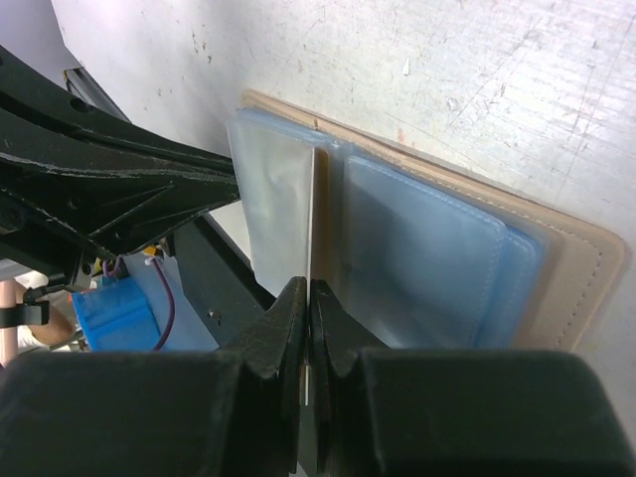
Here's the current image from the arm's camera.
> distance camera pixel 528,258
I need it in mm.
The camera is separated from pixel 528,258 by 92mm.
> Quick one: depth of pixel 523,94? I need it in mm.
Looking through the camera, pixel 523,94 is about 86mm away.
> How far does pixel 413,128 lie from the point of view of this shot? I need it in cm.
Pixel 413,128 appears at a camera distance of 11.2cm.
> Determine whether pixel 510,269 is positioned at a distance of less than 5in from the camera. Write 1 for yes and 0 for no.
1
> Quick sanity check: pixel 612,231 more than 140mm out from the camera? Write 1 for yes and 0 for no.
0
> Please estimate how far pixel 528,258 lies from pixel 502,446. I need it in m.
The actual distance between pixel 528,258 and pixel 502,446 is close to 0.074m.
